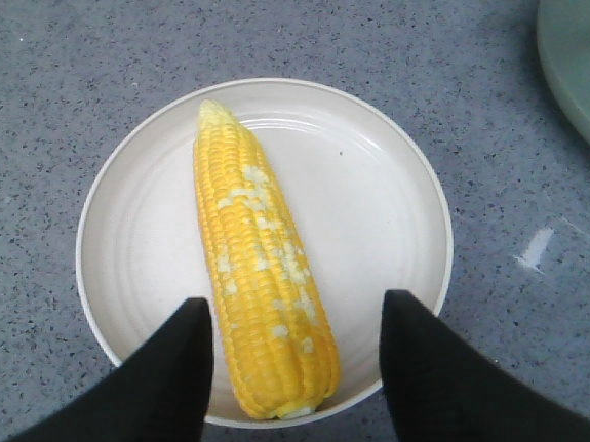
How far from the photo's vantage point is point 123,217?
0.275m

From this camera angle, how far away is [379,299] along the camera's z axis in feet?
0.861

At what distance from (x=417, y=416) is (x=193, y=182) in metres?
0.215

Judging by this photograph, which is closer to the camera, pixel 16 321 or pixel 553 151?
pixel 16 321

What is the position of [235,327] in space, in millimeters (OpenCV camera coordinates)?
(-25, 45, 216)

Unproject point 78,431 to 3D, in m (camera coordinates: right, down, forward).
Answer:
(-0.028, 0.027, 0.066)

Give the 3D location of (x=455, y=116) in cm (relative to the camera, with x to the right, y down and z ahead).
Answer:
(10.2, -6.7, 32.0)

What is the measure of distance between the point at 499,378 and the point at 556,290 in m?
0.219

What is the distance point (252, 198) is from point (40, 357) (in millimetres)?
136

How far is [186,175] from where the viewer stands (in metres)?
0.289

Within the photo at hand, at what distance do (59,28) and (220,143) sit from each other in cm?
18.6

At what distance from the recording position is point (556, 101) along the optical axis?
301 millimetres

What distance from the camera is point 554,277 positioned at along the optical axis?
0.276 meters

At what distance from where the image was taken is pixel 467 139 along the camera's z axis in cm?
31.2

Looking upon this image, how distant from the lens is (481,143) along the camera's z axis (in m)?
0.312

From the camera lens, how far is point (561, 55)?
11.22 inches

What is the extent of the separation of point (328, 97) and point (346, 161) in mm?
39

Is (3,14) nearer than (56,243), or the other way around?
(56,243)

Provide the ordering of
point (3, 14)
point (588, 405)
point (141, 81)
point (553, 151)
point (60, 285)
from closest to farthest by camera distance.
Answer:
point (588, 405) → point (60, 285) → point (553, 151) → point (141, 81) → point (3, 14)

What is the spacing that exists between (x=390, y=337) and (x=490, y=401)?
0.038 meters

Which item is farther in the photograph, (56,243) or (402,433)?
(56,243)

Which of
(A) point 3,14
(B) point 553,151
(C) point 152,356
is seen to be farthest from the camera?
(A) point 3,14

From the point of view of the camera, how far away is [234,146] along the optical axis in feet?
0.850
